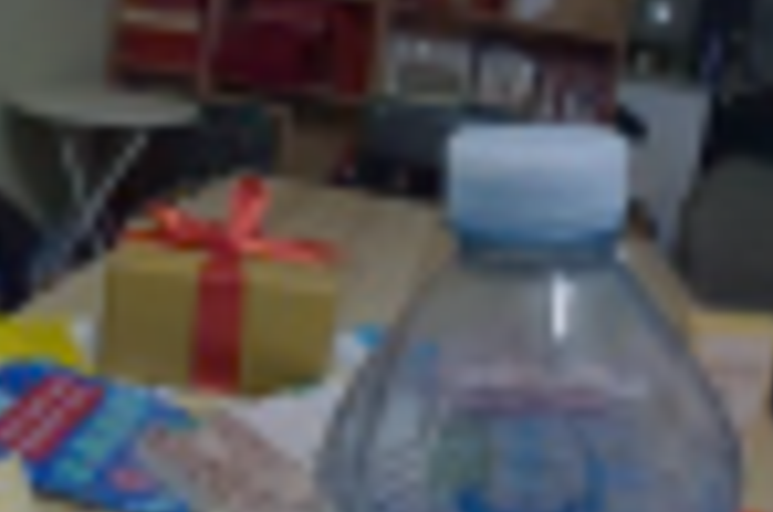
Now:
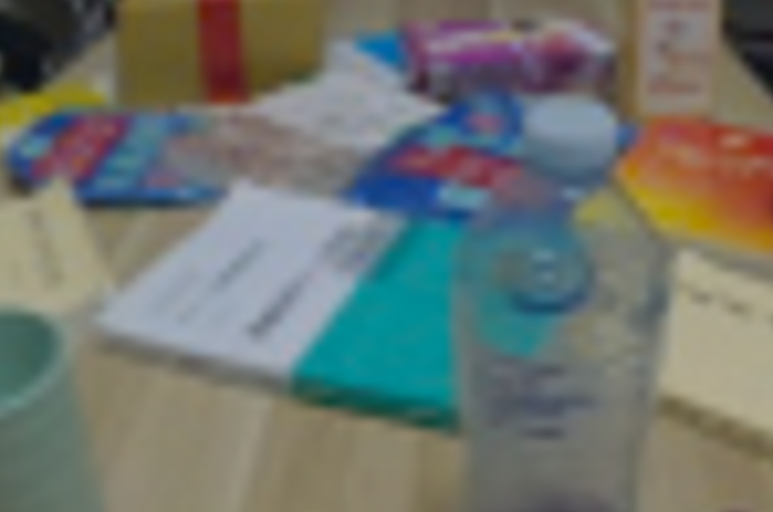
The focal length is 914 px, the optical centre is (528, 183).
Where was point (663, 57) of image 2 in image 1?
[701, 422]
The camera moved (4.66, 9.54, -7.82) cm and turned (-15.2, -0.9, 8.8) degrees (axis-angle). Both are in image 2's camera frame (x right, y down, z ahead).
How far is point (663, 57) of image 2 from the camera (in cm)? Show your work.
Match in image 1: (701, 422)
Lens distortion: too large to triangulate
Depth by eye ~ 86.6 cm
